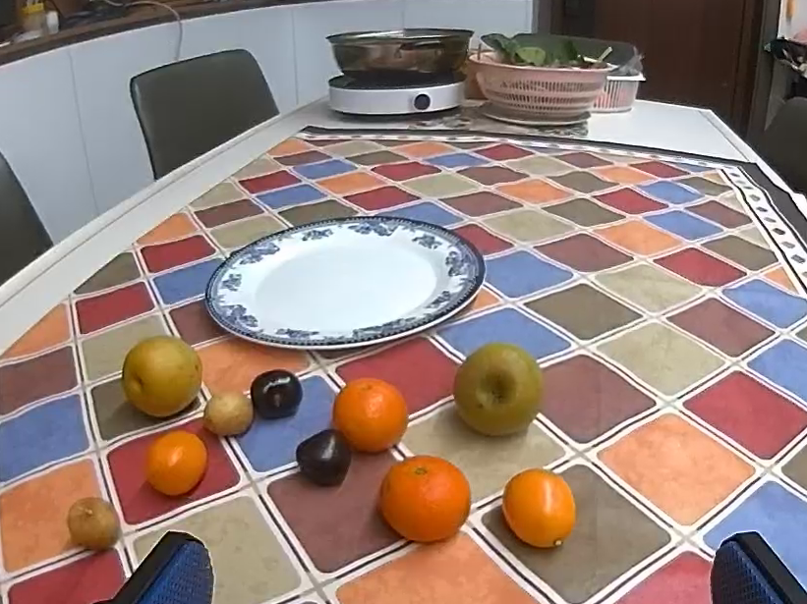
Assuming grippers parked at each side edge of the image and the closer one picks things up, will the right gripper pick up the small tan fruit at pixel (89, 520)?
no
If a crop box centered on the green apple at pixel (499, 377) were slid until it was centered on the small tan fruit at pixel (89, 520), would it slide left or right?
left
